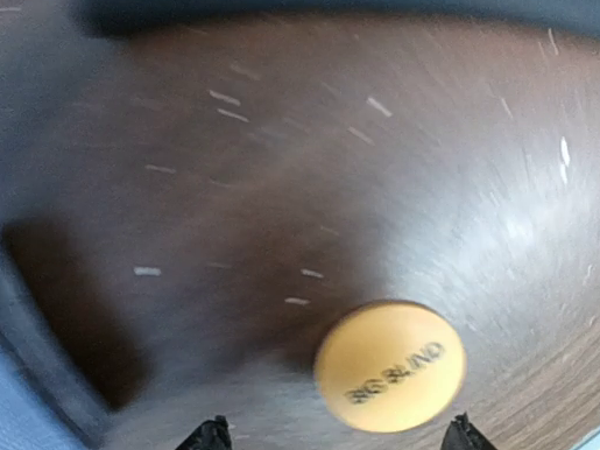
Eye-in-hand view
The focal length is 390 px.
- Would you say the spot at (502,447) lies more than 0.2 m from where the camera is? Yes or no?
- No.
- 0.27 m: is the spot at (289,293) farther than that from the camera? Yes or no?
- No.
- Can you tell how far the spot at (97,373) is from the camera?
- About 0.125 m.
- Measure how far the spot at (289,293) and the spot at (538,244) are from each other.
- About 0.084 m.
- Depth to the spot at (538,244), please.
- About 0.114 m.
